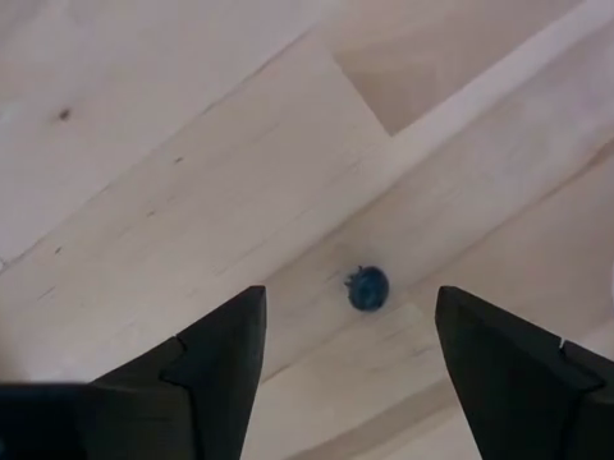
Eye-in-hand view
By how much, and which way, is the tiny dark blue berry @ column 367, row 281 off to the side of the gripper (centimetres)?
It's 1.2cm right.
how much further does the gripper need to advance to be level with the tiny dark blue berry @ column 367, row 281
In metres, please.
0.033m ahead.
